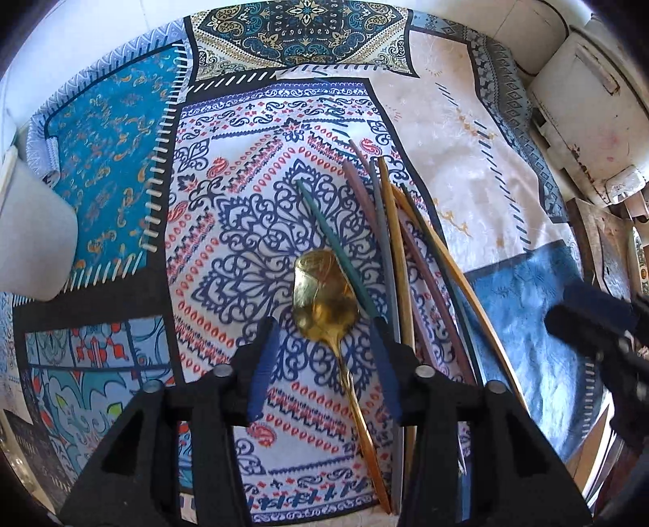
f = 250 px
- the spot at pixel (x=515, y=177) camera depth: 18.4 cm
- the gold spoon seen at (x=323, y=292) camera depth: 12.1 cm
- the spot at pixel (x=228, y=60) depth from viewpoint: 18.0 cm
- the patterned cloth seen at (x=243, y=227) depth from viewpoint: 13.7 cm
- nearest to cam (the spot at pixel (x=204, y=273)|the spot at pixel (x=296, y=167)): the spot at pixel (x=204, y=273)
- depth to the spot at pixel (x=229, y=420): 6.1 cm
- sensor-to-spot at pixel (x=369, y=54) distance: 20.5 cm
